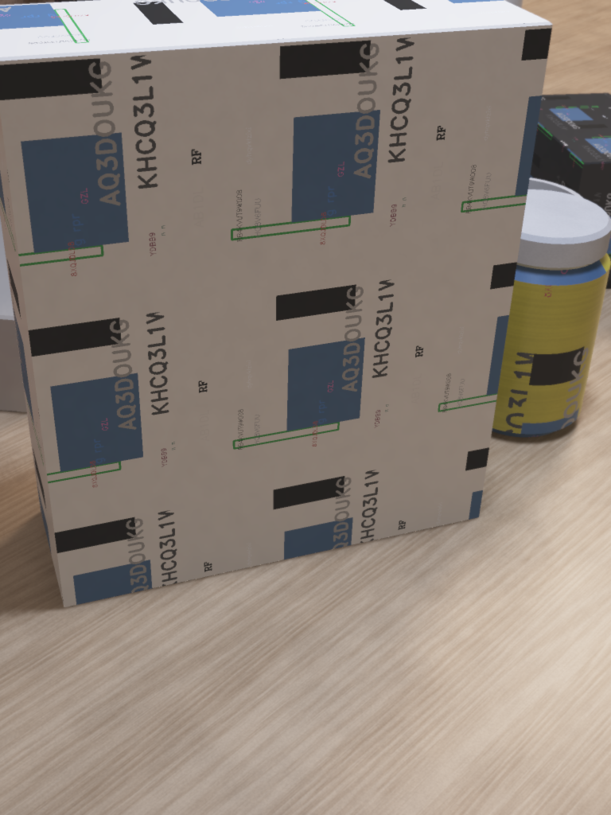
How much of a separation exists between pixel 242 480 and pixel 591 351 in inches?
7.42

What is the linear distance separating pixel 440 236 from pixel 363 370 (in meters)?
0.06

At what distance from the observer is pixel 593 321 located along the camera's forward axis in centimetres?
47.9

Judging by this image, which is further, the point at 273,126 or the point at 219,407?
the point at 219,407

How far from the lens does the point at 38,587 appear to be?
0.41m

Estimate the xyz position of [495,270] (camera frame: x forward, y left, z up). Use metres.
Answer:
(0.388, -0.069, 0.050)

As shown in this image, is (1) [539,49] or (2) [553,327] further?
(2) [553,327]

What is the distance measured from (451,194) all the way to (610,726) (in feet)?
0.62

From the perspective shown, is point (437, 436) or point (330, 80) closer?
point (330, 80)

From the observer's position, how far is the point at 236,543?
0.41 meters

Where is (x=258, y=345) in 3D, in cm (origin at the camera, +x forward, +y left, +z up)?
(37.0, 1.6, 2.2)

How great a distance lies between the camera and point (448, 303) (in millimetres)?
389

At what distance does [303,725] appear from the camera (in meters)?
0.36

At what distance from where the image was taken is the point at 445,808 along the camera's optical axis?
33.5 centimetres

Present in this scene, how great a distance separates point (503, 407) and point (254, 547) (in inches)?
5.69

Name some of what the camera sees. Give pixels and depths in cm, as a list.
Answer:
- jar [552,313]: 46.4 cm

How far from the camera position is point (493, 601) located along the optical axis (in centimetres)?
41.3

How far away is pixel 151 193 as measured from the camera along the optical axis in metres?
0.33
